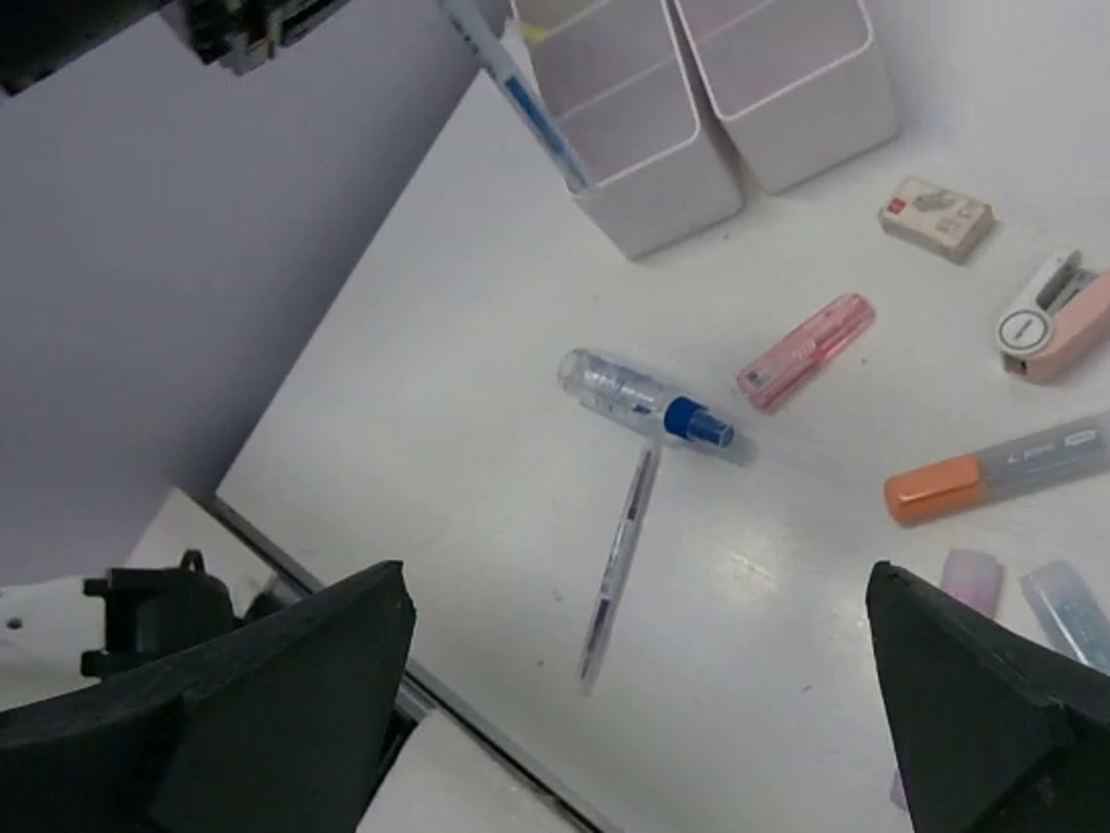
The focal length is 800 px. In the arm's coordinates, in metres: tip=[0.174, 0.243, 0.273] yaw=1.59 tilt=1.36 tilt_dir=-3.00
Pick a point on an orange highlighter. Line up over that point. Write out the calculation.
Orange highlighter: at (1100, 442)
Going straight down, the gripper lands at: (944, 754)
Offset right in the image ≈ 0.088 m
Offset up in the image ≈ 0.125 m
Image right, in the arm's axes = (cos(yaw), sin(yaw)) = (cos(1.59), sin(1.59)) = (-0.019, 1.000)
Image up, in the arm's axes = (-sin(yaw), cos(yaw)) = (-1.000, -0.019)
Move = offset right × image right + offset up × image up = 0.088 × (-0.019, 1.000) + 0.125 × (-1.000, -0.019) = (-0.127, 0.086) m
Goal = tip + move = (0.174, 0.243) + (-0.127, 0.086) = (0.047, 0.329) m
Length of the move = √((-0.127)² + 0.086²) = 0.153 m
Lined up already (within 0.02 m)? 0.153 ≥ 0.02, so no
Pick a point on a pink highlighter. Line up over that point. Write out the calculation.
Pink highlighter: at (815, 345)
Going straight down, the gripper lands at: (944, 754)
Offset right in the image ≈ -0.036 m
Offset up in the image ≈ 0.218 m
Image right, in the arm's axes = (cos(yaw), sin(yaw)) = (cos(1.59), sin(1.59)) = (-0.019, 1.000)
Image up, in the arm's axes = (-sin(yaw), cos(yaw)) = (-1.000, -0.019)
Move = offset right × image right + offset up × image up = -0.036 × (-0.019, 1.000) + 0.218 × (-1.000, -0.019) = (-0.217, -0.040) m
Goal = tip + move = (0.174, 0.243) + (-0.217, -0.040) = (-0.043, 0.203) m
Length of the move = √((-0.217)² + (-0.040)²) = 0.221 m
Lined up already (within 0.02 m)? 0.221 ≥ 0.02, so no
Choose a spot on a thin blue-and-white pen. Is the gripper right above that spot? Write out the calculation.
Thin blue-and-white pen: at (634, 510)
Going straight down, the gripper lands at: (944, 754)
Offset right in the image ≈ -0.154 m
Offset up in the image ≈ 0.145 m
Image right, in the arm's axes = (cos(yaw), sin(yaw)) = (cos(1.59), sin(1.59)) = (-0.019, 1.000)
Image up, in the arm's axes = (-sin(yaw), cos(yaw)) = (-1.000, -0.019)
Move = offset right × image right + offset up × image up = -0.154 × (-0.019, 1.000) + 0.145 × (-1.000, -0.019) = (-0.142, -0.157) m
Goal = tip + move = (0.174, 0.243) + (-0.142, -0.157) = (0.032, 0.086) m
Length of the move = √((-0.142)² + (-0.157)²) = 0.212 m
Lined up (within 0.02 m)? 0.212 ≥ 0.02, so no
